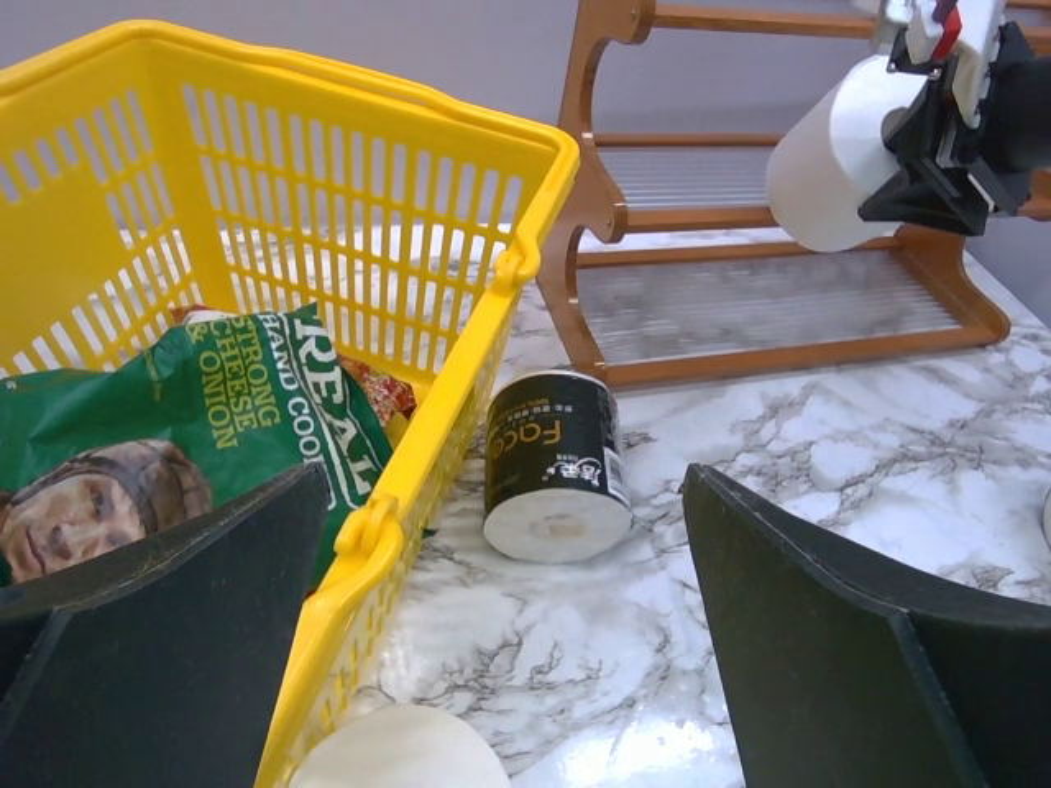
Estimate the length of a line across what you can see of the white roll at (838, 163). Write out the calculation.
Actual size ≈ 13.1 cm
Endpoints: (823, 252), (856, 66)
Size in pixels = √((856 − 823)² + (252 − 66)²) = 189 px
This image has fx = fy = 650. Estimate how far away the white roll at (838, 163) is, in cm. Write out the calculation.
Distance = focal length × actual size ÷ size in pixels = 650 × 13.1 ÷ 189 = 45.1 cm
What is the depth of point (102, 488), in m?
0.31
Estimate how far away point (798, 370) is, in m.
0.65
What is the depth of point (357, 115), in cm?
41.7
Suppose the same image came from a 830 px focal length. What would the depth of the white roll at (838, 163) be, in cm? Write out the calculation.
Distance = focal length × actual size ÷ size in pixels = 830 × 13.1 ÷ 189 = 57.5 cm
